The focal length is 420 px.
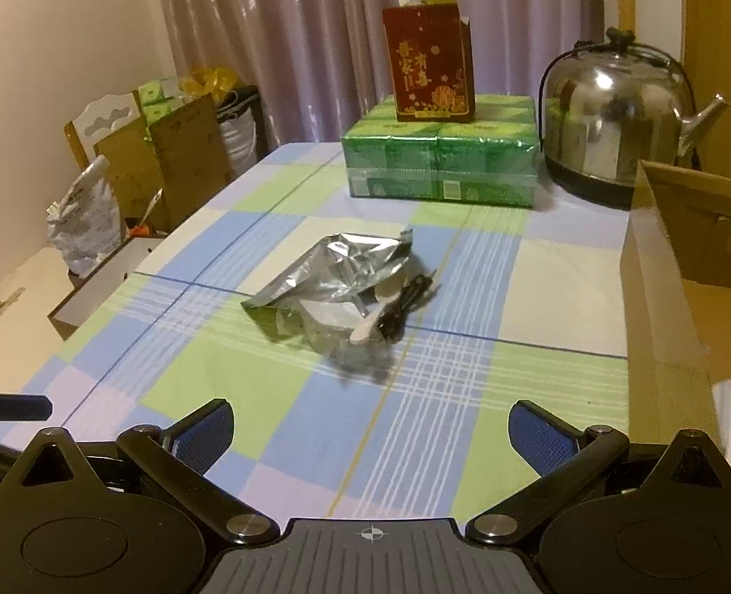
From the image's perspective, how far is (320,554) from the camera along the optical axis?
0.050 meters

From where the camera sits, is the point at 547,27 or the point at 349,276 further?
the point at 547,27

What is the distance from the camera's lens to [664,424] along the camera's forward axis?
0.184 metres

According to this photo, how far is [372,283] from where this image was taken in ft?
1.336

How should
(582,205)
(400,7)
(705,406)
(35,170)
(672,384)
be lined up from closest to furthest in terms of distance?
(705,406) < (672,384) < (400,7) < (582,205) < (35,170)

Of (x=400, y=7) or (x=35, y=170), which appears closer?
(x=400, y=7)

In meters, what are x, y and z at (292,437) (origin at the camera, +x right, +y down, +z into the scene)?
(-0.056, 0.107, 0.306)

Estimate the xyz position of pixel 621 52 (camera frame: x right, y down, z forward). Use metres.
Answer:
(0.357, -0.345, 0.440)

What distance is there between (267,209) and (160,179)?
2.380ft

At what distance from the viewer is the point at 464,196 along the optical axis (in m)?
0.537

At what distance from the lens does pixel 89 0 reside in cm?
119.7

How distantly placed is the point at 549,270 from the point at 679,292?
228mm

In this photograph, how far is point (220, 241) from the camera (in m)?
0.556

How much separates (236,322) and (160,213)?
3.070 ft

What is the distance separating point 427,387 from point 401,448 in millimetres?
59

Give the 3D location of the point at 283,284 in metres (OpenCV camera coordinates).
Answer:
(-0.077, -0.012, 0.390)

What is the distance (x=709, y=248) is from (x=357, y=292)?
38.1 centimetres

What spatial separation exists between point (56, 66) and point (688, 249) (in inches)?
79.53

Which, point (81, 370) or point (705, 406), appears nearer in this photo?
point (705, 406)

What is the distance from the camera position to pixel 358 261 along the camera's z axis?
421 millimetres

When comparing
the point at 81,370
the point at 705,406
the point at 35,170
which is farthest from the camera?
the point at 35,170

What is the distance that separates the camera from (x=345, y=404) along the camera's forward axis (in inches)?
12.84

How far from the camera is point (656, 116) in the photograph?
0.421 metres
